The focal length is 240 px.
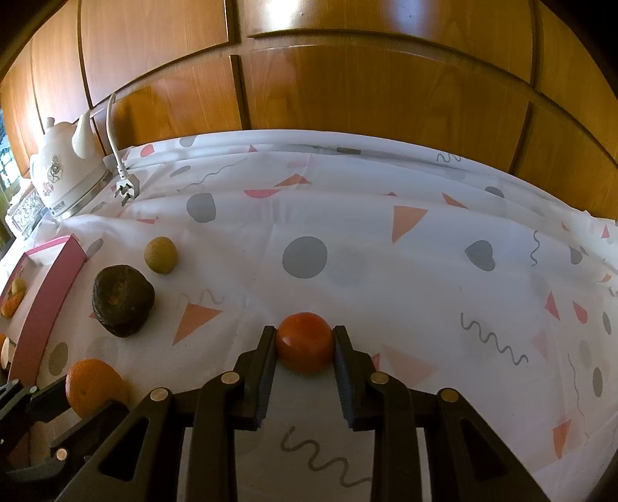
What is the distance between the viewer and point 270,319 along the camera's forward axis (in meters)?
0.133

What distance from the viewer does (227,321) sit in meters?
0.133

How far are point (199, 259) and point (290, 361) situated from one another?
0.105 metres

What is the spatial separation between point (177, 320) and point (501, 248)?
0.249 metres

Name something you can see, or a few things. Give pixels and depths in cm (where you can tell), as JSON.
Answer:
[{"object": "pink-rimmed box", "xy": [50, 294]}, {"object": "small tan round fruit", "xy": [161, 255], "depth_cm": 14.7}, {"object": "white electric kettle", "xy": [66, 174]}, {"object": "small red-orange tomato-like fruit", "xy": [305, 342], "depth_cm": 10.4}, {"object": "dark brown avocado", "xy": [123, 301], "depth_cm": 11.4}]

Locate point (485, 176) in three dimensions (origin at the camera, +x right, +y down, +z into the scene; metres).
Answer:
(0.230, -0.117, 0.219)

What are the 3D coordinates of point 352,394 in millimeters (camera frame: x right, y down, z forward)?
(17, 43, 72)

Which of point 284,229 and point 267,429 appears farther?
point 284,229

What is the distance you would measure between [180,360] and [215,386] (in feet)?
0.197

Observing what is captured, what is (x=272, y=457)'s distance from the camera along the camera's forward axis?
0.085 m

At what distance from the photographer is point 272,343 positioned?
104 millimetres

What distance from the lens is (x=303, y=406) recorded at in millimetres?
102

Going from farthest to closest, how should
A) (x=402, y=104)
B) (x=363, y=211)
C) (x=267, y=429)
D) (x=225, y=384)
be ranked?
(x=402, y=104) → (x=363, y=211) → (x=267, y=429) → (x=225, y=384)

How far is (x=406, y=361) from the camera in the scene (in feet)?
0.369

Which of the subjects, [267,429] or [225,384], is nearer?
[225,384]

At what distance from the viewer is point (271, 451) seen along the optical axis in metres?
0.087

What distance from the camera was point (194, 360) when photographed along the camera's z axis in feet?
0.382

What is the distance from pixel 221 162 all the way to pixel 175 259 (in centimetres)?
16.2
